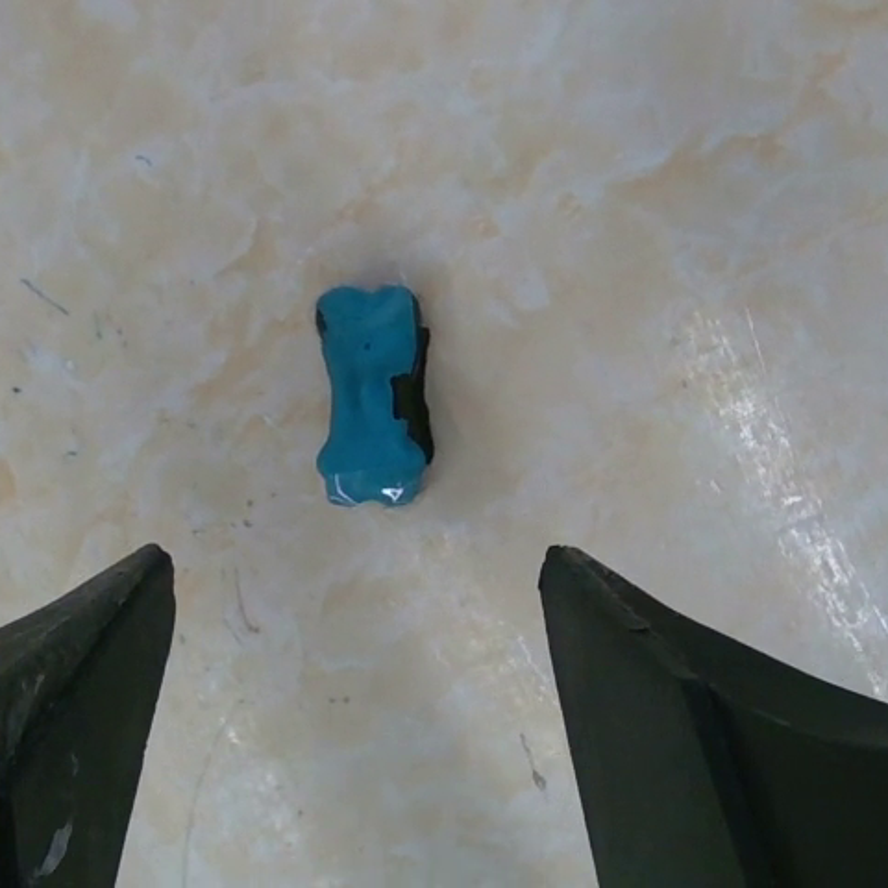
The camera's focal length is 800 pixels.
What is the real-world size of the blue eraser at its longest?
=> Roughly 7.0 centimeters
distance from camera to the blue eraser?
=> Roughly 26.6 centimeters
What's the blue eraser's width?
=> Roughly 3.2 centimeters
